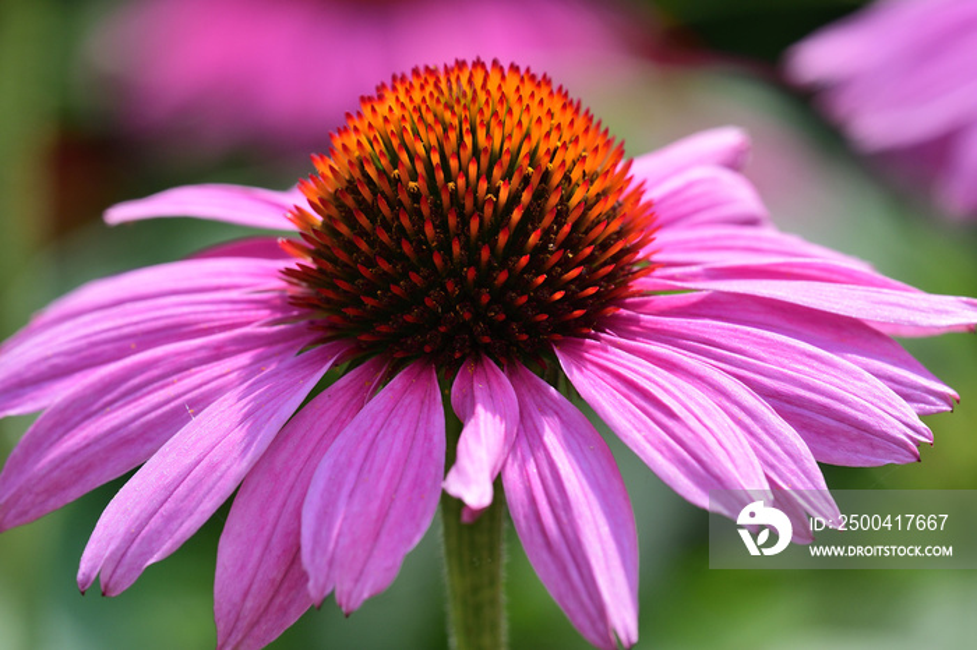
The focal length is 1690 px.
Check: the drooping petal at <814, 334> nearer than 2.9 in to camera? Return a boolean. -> false
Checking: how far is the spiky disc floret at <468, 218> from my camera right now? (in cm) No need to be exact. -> roughly 16 cm
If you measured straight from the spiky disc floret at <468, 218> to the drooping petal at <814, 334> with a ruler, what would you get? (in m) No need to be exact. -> roughly 0.03 m
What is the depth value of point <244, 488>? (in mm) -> roughly 139 mm
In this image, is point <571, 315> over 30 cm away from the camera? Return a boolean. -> false
